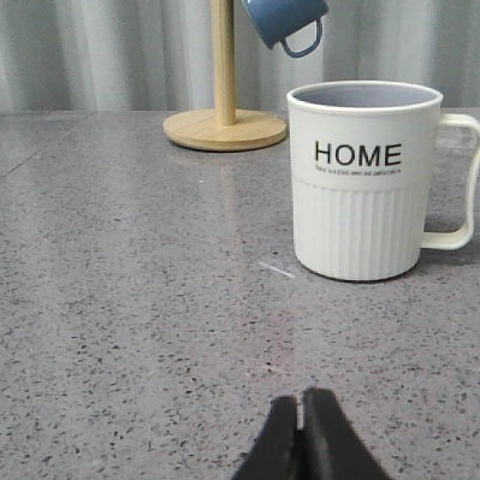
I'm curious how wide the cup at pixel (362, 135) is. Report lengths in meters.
Approximately 0.101 meters
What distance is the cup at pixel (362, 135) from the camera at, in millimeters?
Approximately 293 millimeters
